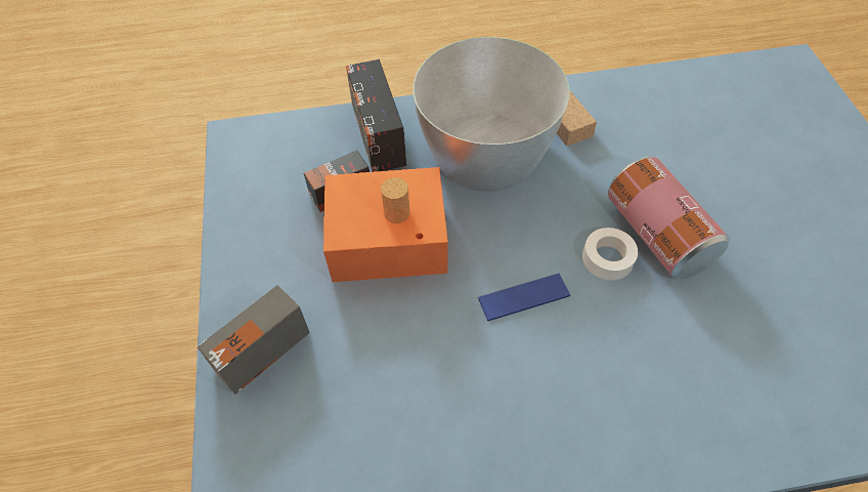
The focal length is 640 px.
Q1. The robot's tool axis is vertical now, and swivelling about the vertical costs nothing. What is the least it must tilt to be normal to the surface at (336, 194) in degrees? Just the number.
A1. 0

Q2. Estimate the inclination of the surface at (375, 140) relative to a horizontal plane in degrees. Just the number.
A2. 90

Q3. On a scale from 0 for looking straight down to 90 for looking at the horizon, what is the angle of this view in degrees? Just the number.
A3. 34

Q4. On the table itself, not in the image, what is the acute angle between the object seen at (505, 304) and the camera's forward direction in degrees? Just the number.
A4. 73

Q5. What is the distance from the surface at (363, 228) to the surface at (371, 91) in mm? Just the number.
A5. 190

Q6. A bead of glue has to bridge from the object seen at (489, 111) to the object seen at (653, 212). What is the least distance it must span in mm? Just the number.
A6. 77

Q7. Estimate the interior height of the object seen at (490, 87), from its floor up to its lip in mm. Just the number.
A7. 99

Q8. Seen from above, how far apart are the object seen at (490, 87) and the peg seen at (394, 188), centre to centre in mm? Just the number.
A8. 168

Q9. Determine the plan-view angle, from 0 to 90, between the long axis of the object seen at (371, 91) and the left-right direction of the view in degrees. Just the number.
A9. 74

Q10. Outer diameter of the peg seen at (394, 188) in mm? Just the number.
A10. 27

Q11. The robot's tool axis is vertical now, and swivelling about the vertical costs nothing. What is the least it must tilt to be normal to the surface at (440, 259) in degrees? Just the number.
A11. 90

